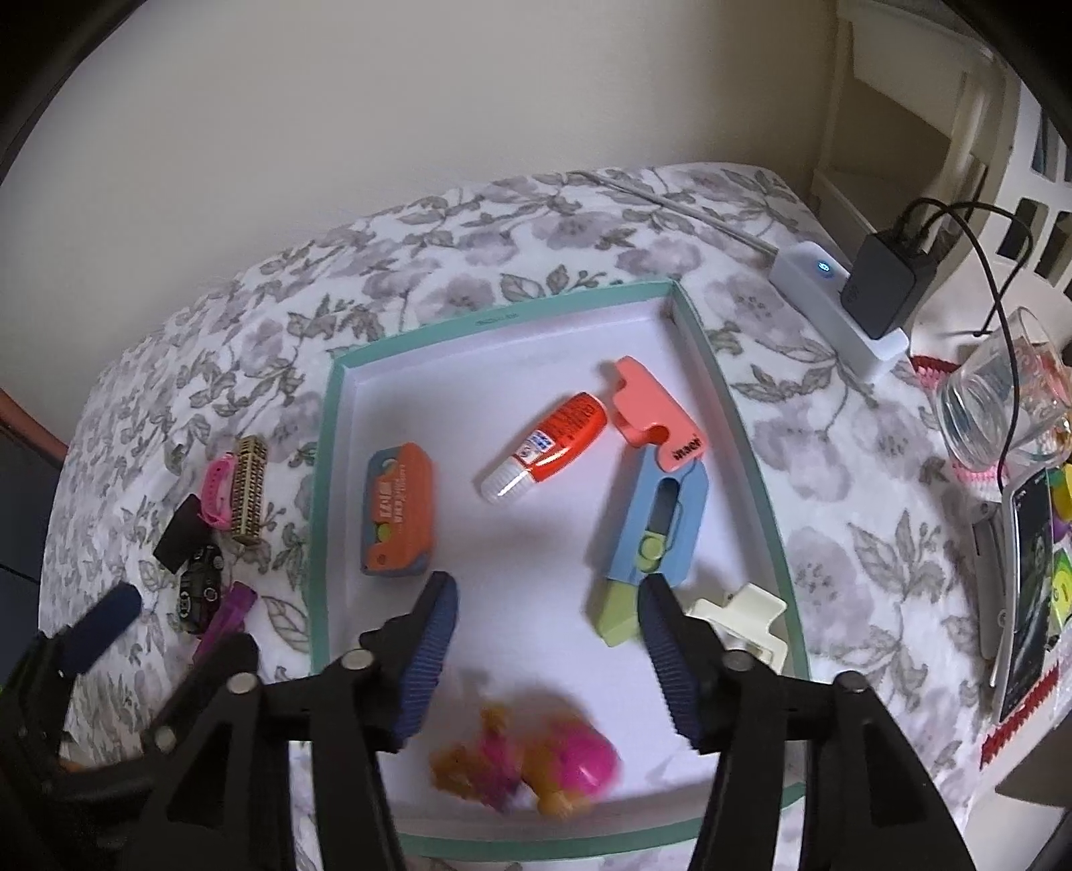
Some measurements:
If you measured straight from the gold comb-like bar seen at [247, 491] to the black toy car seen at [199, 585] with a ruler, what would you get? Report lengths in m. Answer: Approx. 0.081 metres.
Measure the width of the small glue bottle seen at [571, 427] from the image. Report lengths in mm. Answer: Approx. 23 millimetres.
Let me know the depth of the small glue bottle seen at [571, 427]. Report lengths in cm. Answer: Approx. 20.7 centimetres.
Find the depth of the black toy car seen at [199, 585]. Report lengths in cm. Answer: Approx. 20.8 centimetres.
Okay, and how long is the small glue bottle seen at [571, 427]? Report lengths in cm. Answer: Approx. 7.6 centimetres.
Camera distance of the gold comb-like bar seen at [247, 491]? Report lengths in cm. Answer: Approx. 23.5 centimetres.
